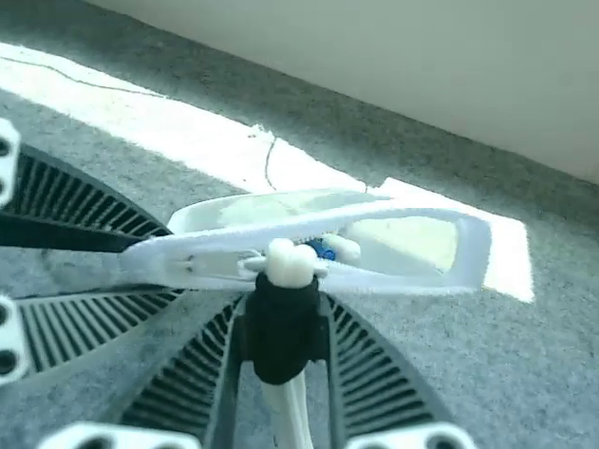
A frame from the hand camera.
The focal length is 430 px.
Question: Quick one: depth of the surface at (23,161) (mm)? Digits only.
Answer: 118

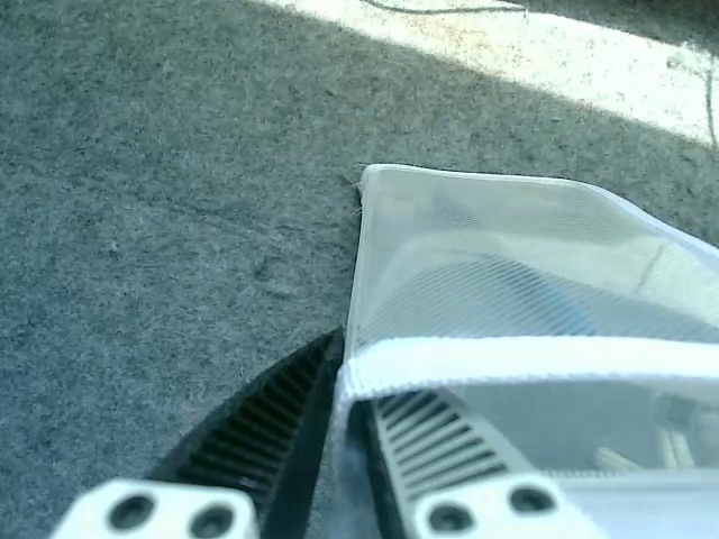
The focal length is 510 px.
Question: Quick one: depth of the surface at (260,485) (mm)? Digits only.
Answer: 83

